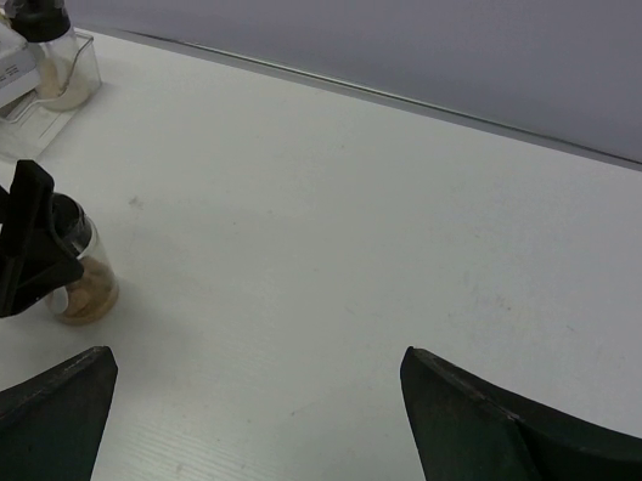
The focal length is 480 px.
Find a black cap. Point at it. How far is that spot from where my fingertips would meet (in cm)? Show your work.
Where the fingertips would meet: at (254, 356), depth ≈ 14.9 cm
Black cap: at (41, 21), depth ≈ 48.8 cm
Ahead = object depth − fingertip depth = 48.8 − 14.9 = 33.9 cm
Right of the fingertips ≈ -21.9 cm
Down from the fingertips ≈ -29.8 cm
Distance = √(ahead² + right² + down²) = √(33.9² + (-21.9)² + (-29.8)²) = 50.2 cm
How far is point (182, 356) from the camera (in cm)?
41.0
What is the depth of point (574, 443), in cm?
7.2
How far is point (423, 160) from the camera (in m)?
0.537
